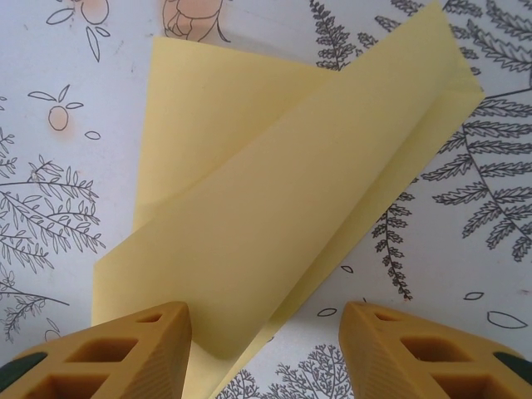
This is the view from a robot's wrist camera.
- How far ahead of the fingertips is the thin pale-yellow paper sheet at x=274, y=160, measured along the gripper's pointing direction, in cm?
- ~0.7 cm.
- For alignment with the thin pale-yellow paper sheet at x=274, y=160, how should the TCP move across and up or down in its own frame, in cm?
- 0.1 cm to the right, then 4.5 cm up.
